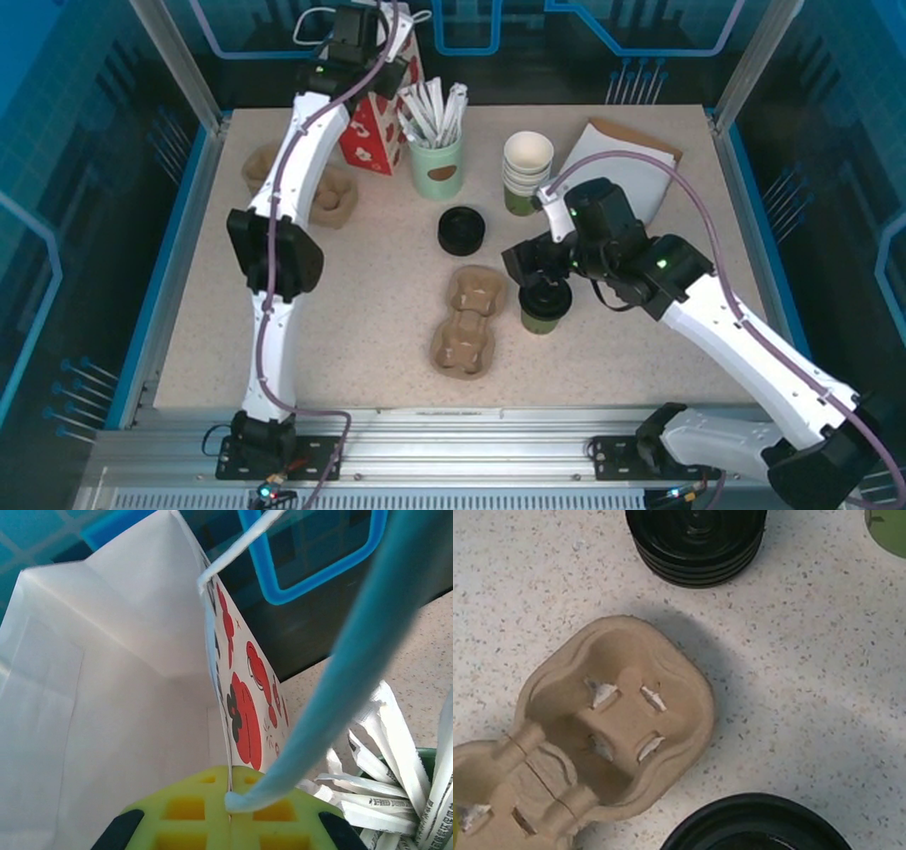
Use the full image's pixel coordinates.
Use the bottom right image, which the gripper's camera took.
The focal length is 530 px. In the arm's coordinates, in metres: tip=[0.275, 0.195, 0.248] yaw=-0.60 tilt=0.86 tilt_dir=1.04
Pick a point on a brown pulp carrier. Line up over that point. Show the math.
Brown pulp carrier: at (584, 733)
Spot straight below the gripper: (718, 820)
Error right in the picture ≈ -0.089 m
Error up in the picture ≈ 0.056 m
Picture right, in the arm's axes = (cos(yaw), sin(yaw)) = (cos(-0.60), sin(-0.60)) = (0.825, -0.565)
Picture up, in the arm's axes = (-sin(yaw), cos(yaw)) = (0.565, 0.825)
Move = error right · picture right + error up · picture up = -0.089 · (0.825, -0.565) + 0.056 · (0.565, 0.825) = (-0.042, 0.096) m
Goal = tip + move = (0.275, 0.195) + (-0.042, 0.096) = (0.233, 0.291) m
Length of the move = √((-0.042)² + 0.096²) = 0.105 m
Lined up to begin with (within 0.02 m)? 0.105 ≥ 0.02, so no
